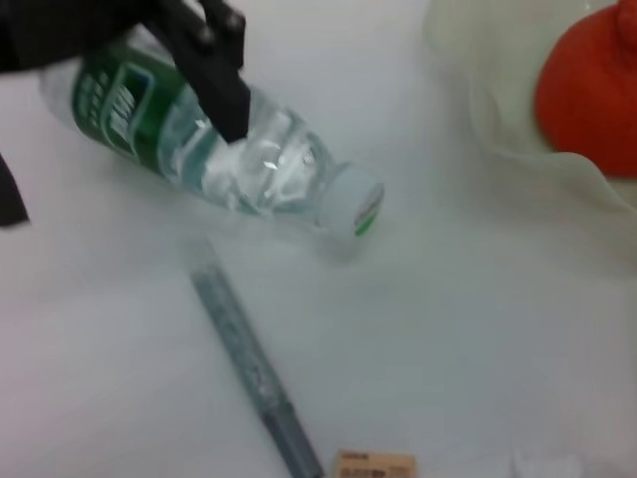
After swapping the white cap seen at x=350, y=206 with the bottle seen at x=126, y=96, is the white cap seen at x=350, y=206 on the right or left side of the bottle seen at x=126, y=96, as seen by the camera?
[A] left
[B] right
A
After a left-right flip of the image, is the white cap seen at x=350, y=206 to the right or left of the bottle seen at x=126, y=96?
[A] right
[B] left
B
